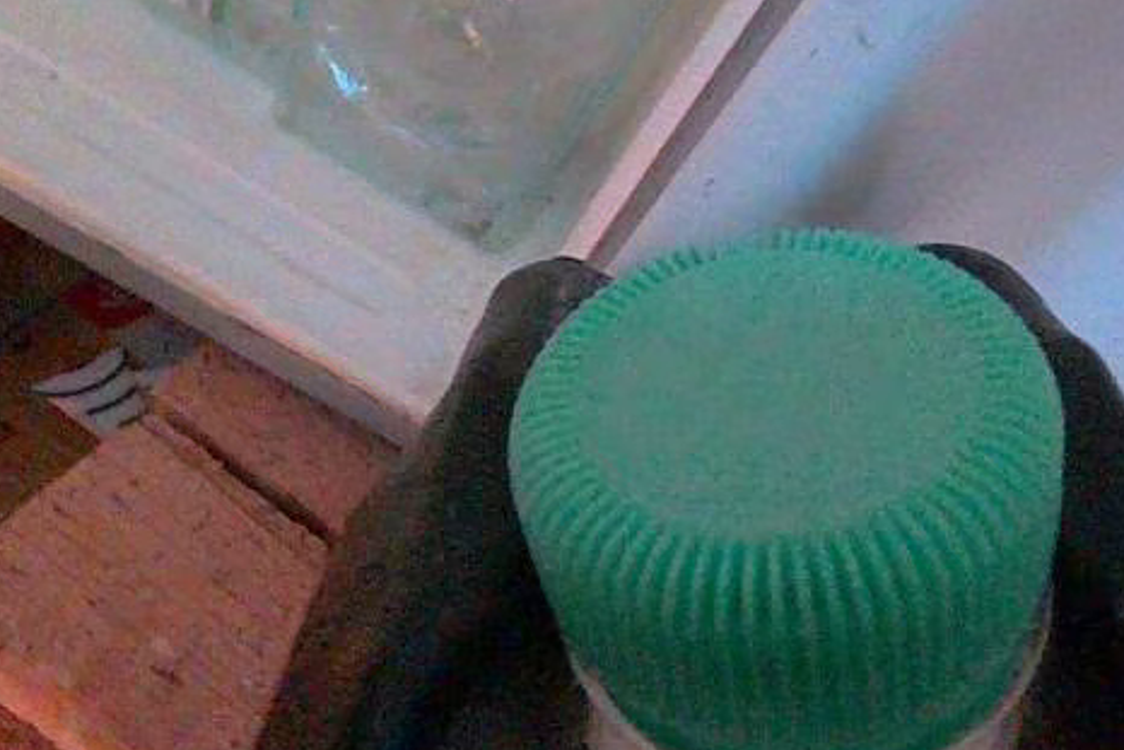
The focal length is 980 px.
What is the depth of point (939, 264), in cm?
7.0
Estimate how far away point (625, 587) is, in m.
0.05
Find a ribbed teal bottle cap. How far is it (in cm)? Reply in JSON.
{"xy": [785, 447], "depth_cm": 5.8}
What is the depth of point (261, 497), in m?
0.35
